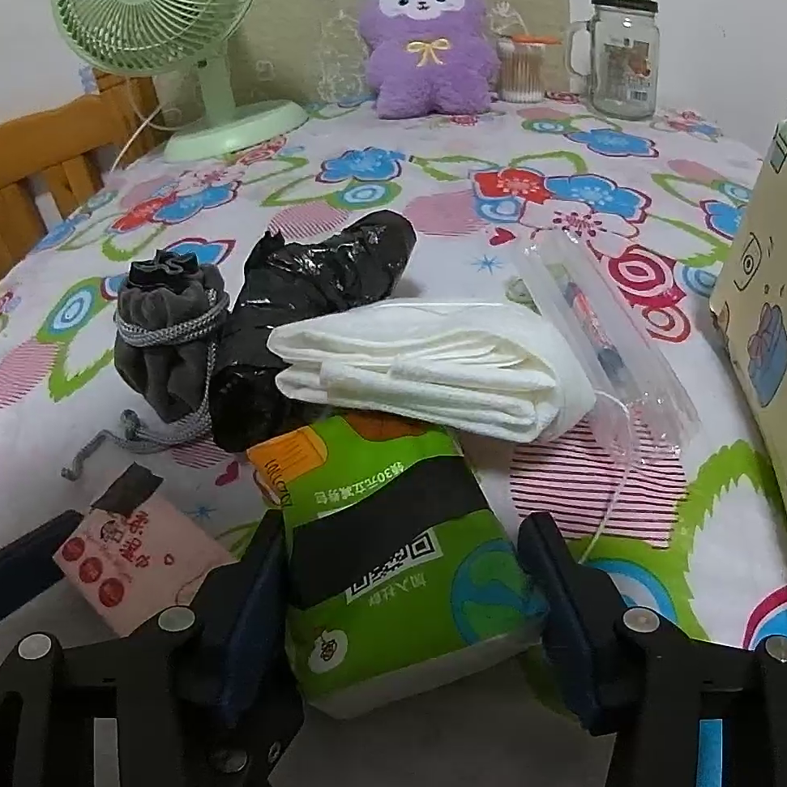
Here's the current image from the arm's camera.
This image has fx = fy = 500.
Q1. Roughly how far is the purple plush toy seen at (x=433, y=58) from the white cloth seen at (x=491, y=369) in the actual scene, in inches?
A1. Roughly 17.8 inches

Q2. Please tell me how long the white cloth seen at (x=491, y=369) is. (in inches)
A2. Roughly 3.3 inches

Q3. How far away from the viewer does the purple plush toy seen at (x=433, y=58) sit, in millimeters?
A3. Roughly 418 millimeters

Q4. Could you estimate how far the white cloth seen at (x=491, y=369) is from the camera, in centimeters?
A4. Roughly 11.3 centimeters

